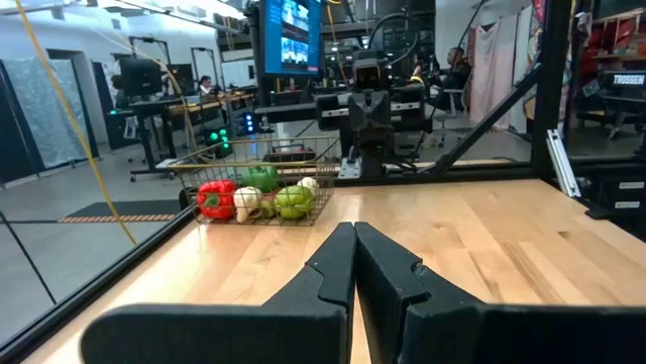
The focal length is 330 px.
How do the red pepper at pixel column 215, row 198 and the surface at column 234, row 62 compare, which is closer to the camera?
(A) the surface at column 234, row 62 (B) the red pepper at pixel column 215, row 198
-> B
Work out how far the surface at column 71, row 259 is from the camera's viewpoint.
(A) 239 centimeters (B) 166 centimeters
-> A
How far is the pale wooden table at pixel column 496, row 238 from the surface at column 445, row 342?
(A) 80 centimeters (B) 50 centimeters (C) 32 centimeters (D) 20 centimeters
-> B
Looking at this photo, what's the depth of the pale wooden table at pixel column 496, row 238?
(A) 25 centimeters (B) 49 centimeters
-> B
Could you estimate how far the surface at column 170, row 234 is from the camera?
(A) 33 centimeters (B) 58 centimeters
-> B
Need depth of the surface at column 611, row 48 from the camera.
(A) 441 centimeters (B) 700 centimeters
-> A
Could you tell me how far apart the surface at column 611, row 48 and the red pepper at pixel column 215, row 198 really are?
(A) 328 centimeters (B) 589 centimeters
-> B
